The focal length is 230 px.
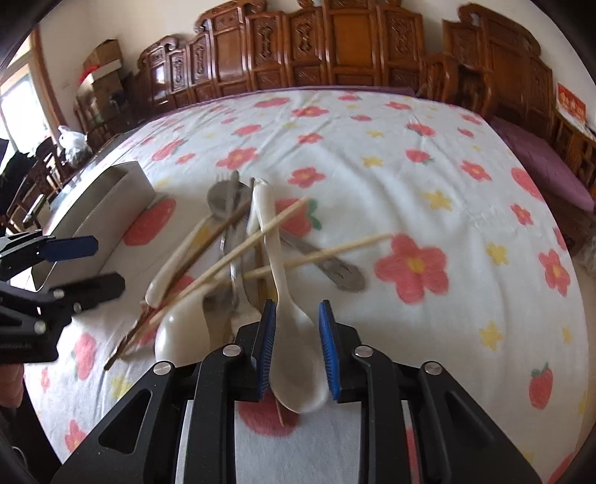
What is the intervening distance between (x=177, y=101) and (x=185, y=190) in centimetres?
157.3

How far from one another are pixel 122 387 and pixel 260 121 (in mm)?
417

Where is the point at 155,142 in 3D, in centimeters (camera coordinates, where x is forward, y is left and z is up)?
(42.6, 33.5, 25.9)

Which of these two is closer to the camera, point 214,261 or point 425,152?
point 214,261

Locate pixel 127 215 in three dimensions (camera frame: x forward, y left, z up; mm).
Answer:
(218, 202, 43)

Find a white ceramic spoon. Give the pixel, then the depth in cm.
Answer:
(294, 354), 12.0 cm

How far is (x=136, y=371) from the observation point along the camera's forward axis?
0.12 meters

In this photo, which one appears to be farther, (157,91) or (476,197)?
(157,91)

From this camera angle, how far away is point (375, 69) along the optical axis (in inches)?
30.77

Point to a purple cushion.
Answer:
[540,164]

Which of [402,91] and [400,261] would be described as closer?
[400,261]

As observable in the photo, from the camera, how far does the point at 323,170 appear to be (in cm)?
22.7

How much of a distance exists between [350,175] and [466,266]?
138 millimetres

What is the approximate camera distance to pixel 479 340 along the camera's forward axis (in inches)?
4.03

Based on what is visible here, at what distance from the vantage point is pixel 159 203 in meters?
0.24

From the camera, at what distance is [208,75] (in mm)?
1047

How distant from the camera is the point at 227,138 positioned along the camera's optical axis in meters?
0.33

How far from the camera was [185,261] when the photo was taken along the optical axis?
175mm

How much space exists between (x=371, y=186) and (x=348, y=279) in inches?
4.10
